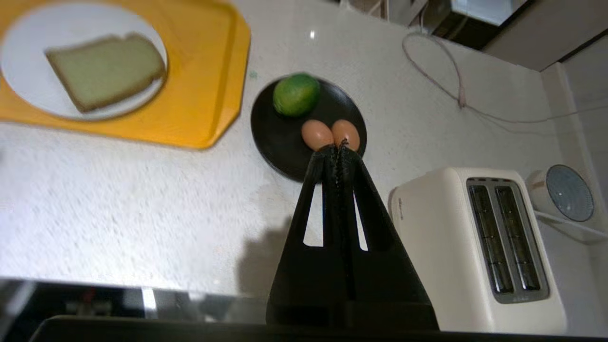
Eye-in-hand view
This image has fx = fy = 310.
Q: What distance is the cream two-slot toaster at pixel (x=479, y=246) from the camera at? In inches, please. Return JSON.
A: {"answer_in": 14.0}
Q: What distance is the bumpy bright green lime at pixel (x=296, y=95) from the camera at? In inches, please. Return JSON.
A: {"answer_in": 18.3}
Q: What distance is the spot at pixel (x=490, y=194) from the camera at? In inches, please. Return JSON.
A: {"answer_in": 15.3}
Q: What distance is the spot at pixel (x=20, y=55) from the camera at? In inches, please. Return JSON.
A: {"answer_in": 16.3}
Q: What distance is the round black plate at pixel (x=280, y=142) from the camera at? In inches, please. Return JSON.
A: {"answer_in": 19.5}
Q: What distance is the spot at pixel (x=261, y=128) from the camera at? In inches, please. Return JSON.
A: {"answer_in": 19.2}
